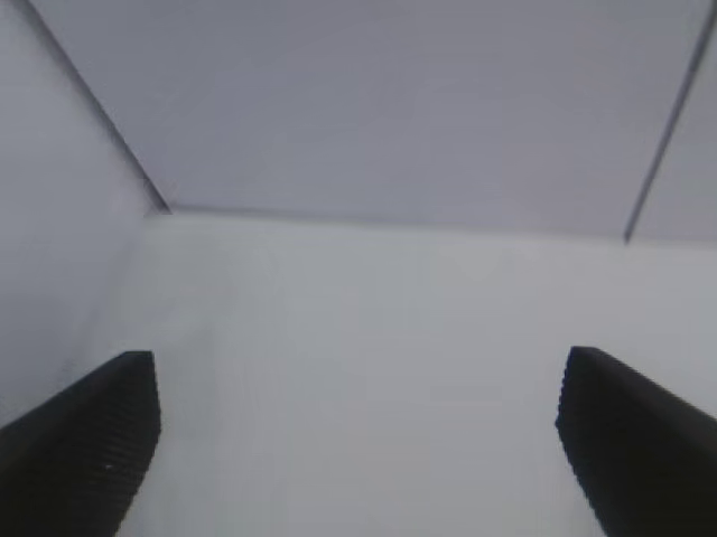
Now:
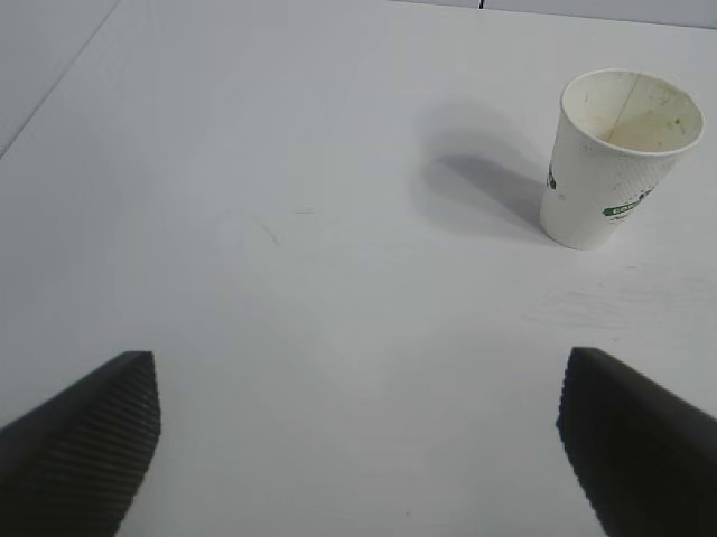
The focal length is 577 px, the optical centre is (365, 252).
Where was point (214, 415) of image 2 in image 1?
out of view
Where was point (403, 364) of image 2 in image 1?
out of view
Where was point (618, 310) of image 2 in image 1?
out of view
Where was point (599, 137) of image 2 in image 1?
out of view
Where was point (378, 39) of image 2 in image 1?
[480, 378]
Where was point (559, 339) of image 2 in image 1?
out of view
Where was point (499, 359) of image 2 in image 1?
out of view
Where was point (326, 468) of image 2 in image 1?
out of view
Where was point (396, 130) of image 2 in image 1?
out of view
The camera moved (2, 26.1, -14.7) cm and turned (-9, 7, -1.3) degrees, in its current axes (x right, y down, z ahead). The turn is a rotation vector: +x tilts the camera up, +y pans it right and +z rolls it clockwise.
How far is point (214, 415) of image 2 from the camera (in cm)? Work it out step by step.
Match in image 1: out of view, so can't triangulate
Estimated depth ≈ 35.7 cm
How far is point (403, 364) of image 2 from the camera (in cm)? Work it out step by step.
Match in image 1: out of view, so can't triangulate
Estimated depth ≈ 38.0 cm
